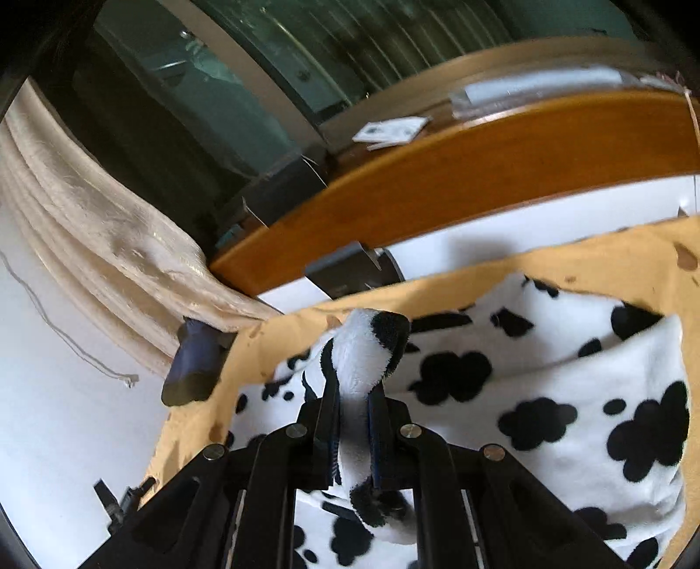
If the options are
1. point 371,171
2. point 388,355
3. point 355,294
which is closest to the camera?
point 388,355

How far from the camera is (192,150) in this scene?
546 millimetres

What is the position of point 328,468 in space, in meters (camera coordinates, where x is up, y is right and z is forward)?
(-0.045, -0.007, 0.064)

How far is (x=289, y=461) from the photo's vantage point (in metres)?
0.064

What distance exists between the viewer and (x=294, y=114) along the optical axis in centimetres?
31.7

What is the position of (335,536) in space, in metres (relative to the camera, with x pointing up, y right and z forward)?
(-0.209, -0.016, 0.176)

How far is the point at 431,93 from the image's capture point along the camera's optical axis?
0.252m

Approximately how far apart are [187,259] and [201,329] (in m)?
0.157

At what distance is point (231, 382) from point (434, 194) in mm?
472

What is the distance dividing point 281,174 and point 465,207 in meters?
0.220

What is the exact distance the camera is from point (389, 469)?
0.062 metres

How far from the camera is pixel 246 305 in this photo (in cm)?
53.1

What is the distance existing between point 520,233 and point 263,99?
0.413m

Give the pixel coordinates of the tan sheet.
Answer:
(591, 258)

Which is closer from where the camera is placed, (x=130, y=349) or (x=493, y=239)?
(x=493, y=239)

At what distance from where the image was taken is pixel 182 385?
1.599 feet

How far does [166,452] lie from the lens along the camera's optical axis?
456 millimetres

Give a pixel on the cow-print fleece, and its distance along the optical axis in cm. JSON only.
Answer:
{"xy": [547, 394], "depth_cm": 14.8}

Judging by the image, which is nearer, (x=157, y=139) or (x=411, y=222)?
(x=411, y=222)
